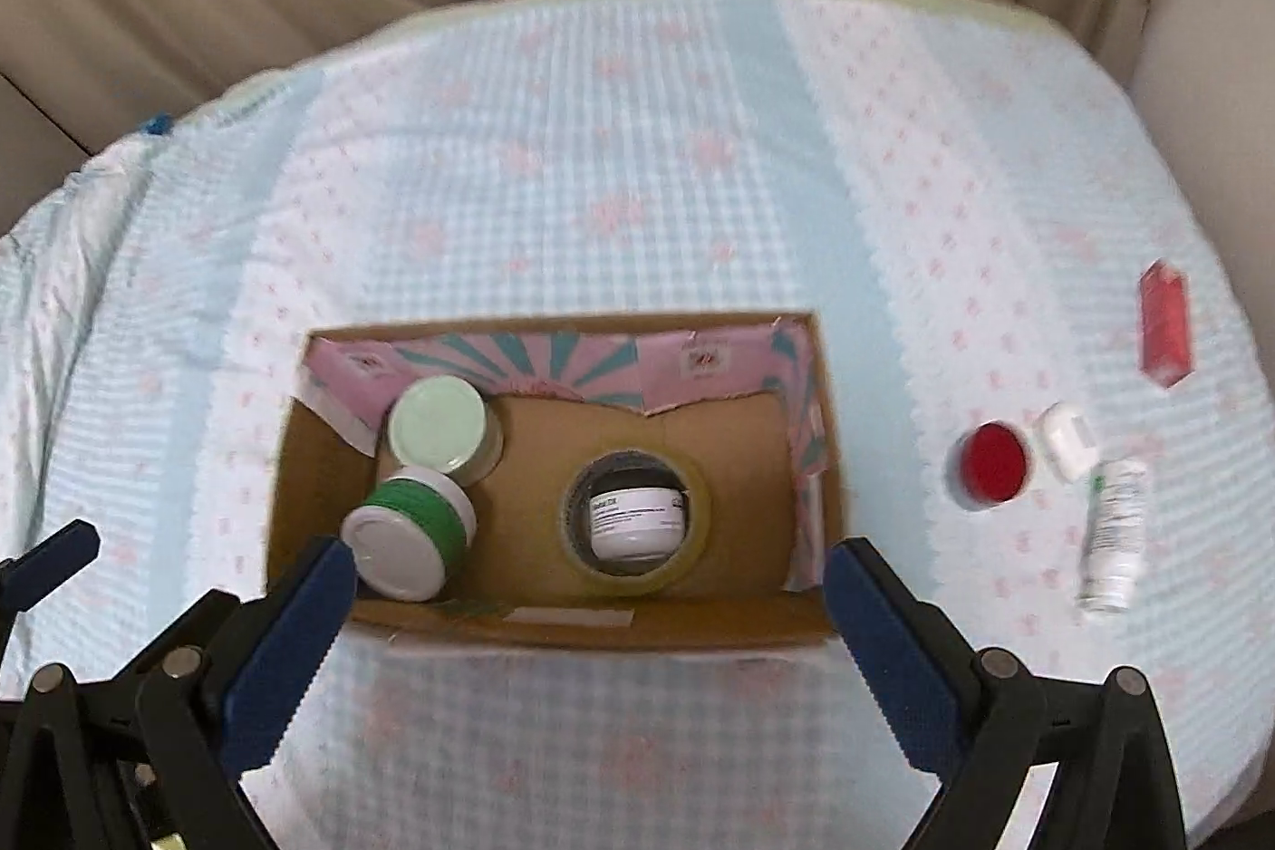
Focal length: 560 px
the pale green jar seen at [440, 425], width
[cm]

7.6 cm

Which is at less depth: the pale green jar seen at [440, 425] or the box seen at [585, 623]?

The box

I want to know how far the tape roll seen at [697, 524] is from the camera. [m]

0.301 m

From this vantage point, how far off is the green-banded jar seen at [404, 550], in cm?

29.4 cm

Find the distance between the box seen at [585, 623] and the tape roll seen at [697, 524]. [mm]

88 mm

